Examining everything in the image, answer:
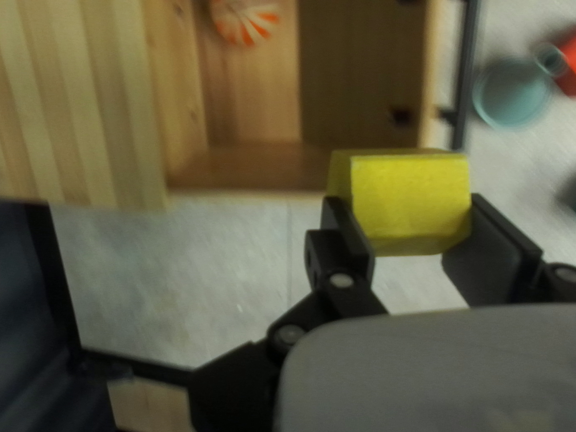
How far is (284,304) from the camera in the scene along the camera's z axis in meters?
0.493

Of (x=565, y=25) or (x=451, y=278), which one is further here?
(x=565, y=25)

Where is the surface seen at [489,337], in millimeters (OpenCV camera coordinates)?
(36, 22, 81)

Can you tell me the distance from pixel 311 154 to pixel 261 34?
3.97 inches

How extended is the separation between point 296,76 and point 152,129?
16.4cm

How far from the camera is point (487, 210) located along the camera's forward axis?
0.145 metres

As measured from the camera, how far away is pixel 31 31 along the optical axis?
25.4 cm

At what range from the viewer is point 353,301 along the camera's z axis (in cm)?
10.9

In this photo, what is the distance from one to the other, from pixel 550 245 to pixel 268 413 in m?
0.402

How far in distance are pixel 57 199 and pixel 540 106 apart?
378mm

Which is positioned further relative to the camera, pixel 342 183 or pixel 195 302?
pixel 195 302

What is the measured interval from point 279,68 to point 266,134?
0.059 metres

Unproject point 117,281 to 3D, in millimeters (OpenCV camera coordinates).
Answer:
(-217, 84, 531)

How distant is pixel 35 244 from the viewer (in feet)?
2.021

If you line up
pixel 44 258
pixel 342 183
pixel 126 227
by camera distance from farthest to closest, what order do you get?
pixel 44 258
pixel 126 227
pixel 342 183

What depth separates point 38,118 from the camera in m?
0.278

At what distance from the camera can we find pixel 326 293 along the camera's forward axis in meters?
0.113

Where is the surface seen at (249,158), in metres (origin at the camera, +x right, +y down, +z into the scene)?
(-0.032, -0.047, 0.348)

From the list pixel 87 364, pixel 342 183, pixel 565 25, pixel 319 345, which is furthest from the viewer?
pixel 87 364

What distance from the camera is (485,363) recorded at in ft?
0.249

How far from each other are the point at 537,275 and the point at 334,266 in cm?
5.4

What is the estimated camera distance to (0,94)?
275 millimetres

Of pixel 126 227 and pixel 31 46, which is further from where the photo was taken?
pixel 126 227
